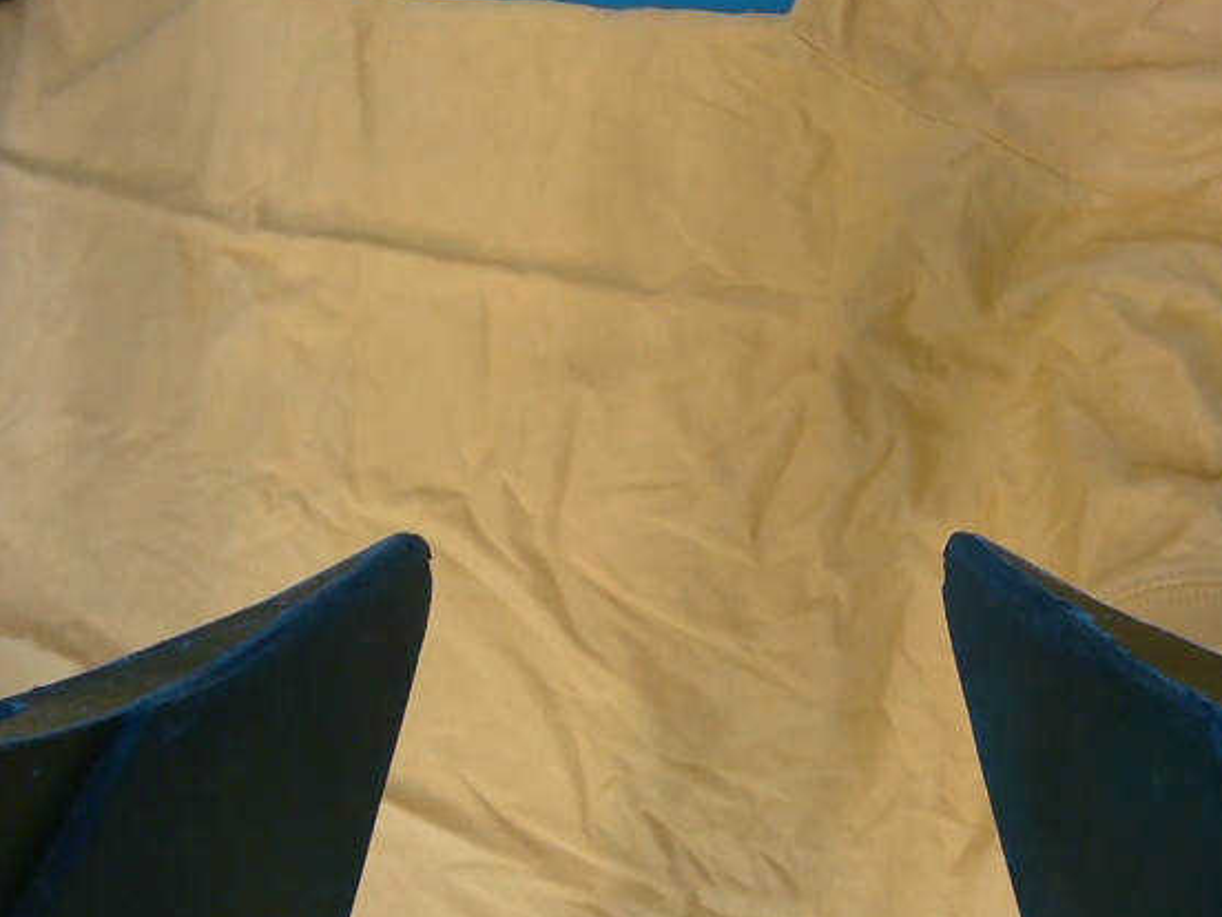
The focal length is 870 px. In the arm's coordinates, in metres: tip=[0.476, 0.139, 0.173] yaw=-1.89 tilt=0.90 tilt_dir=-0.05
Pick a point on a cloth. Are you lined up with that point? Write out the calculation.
Cloth: at (678, 313)
Going straight down, the gripper lands at: (833, 490)
Offset right in the image ≈ -0.055 m
Offset up in the image ≈ 0.060 m
Image right, in the arm's axes = (cos(yaw), sin(yaw)) = (cos(-1.89), sin(-1.89)) = (-0.314, -0.949)
Image up, in the arm's axes = (-sin(yaw), cos(yaw)) = (0.949, -0.314)
Move = offset right * image right + offset up * image up = -0.055 * (-0.314, -0.949) + 0.060 * (0.949, -0.314) = (0.074, 0.033) m
New position = tip + move = (0.476, 0.139) + (0.074, 0.033) = (0.550, 0.172) m
Length of the move = sqrt(0.074^2 + 0.033^2) = 0.081 m
Lined up (within 0.02 m)? 0.081 >= 0.02, so no
